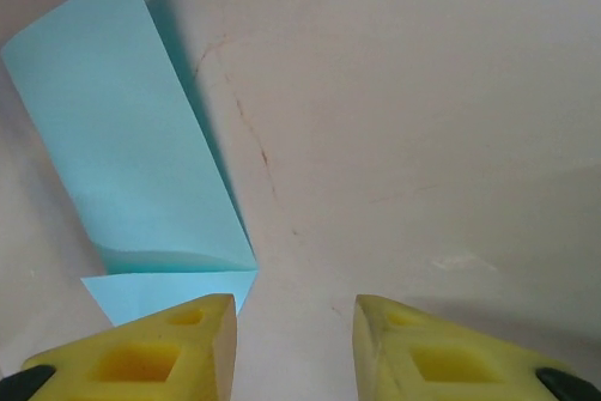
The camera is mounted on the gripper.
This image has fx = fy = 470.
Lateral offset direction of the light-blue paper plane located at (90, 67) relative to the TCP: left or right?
left
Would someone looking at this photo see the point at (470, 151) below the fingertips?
no
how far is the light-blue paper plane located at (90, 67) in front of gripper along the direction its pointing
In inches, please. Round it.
approx. 4 inches
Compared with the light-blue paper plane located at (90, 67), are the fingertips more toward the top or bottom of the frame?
bottom
